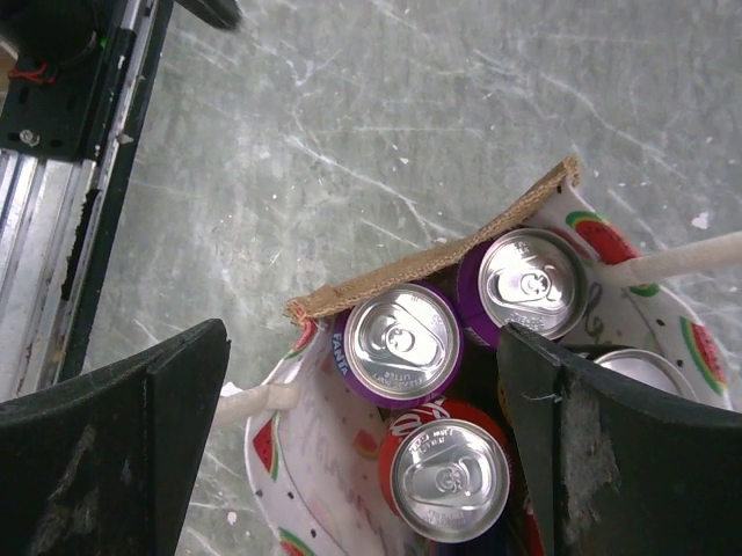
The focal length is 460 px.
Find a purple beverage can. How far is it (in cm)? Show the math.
Location: (398, 344)
Edge pixels: (345, 377), (457, 321)
Size in pixels = sqrt((457 - 345)^2 + (377 - 321)^2) = 125 px
Real size ≈ 5.9 cm
Depth = focal length * real size / size in pixels = 460 * 5.9 / 125 = 21.7 cm
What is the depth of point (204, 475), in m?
0.322
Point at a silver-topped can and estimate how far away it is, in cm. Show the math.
Location: (524, 278)
Edge pixels: (454, 296), (586, 276)
Size in pixels = sqrt((586 - 454)^2 + (296 - 276)^2) = 134 px
Real size ≈ 6.3 cm
Depth = focal length * real size / size in pixels = 460 * 6.3 / 134 = 21.6 cm
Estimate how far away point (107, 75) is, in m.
0.363
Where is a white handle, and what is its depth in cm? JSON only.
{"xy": [704, 255], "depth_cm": 14.7}
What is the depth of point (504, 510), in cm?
22.1
